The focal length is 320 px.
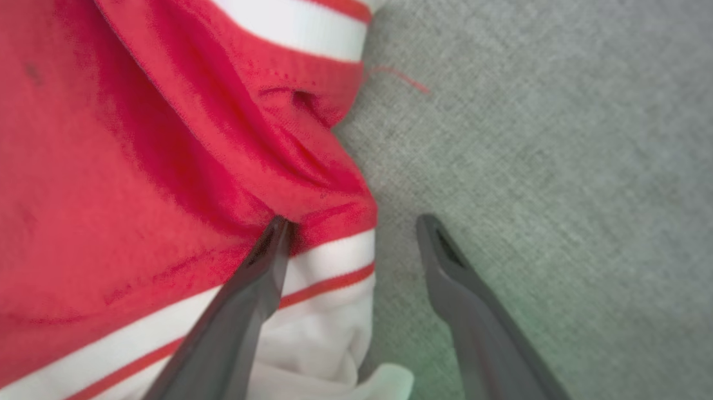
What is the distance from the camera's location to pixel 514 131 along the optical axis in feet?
0.271

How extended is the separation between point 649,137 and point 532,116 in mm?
32

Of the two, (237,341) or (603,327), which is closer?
(237,341)

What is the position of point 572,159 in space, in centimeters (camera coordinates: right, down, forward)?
(5.7, -1.1, 8.3)

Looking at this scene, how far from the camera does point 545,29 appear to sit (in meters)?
0.078

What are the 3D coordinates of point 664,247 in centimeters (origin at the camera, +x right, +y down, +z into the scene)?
(8.7, 1.4, 8.6)

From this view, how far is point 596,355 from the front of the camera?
9.2 centimetres

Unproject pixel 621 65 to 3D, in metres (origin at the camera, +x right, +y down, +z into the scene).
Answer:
(0.068, -0.034, 0.079)

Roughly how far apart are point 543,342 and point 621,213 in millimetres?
43

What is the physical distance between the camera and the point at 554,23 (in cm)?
7.8

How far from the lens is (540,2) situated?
0.254 feet

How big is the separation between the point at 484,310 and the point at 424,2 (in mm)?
75

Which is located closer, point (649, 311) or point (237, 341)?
point (237, 341)

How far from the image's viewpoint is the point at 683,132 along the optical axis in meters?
0.081

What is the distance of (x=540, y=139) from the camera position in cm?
8.3

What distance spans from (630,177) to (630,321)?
4.3 centimetres

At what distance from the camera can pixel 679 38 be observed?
0.078 m

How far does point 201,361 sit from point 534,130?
0.310 feet

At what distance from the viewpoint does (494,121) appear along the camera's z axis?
82mm

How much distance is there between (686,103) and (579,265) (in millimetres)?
51
